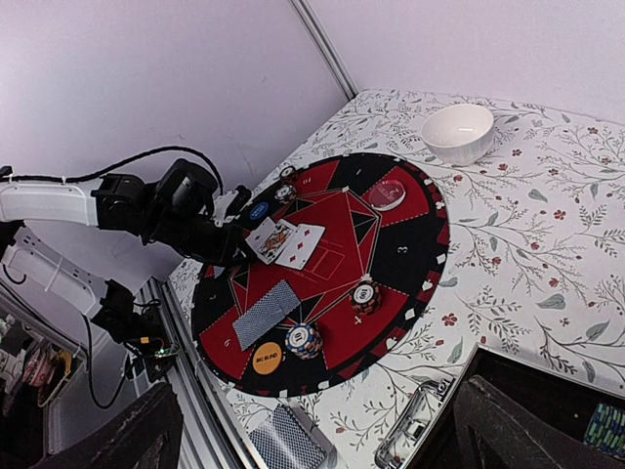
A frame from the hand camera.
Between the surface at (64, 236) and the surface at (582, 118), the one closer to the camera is the surface at (582, 118).
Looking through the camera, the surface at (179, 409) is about 9.7 cm away.
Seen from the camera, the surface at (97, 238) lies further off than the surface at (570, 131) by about 26.2 cm.
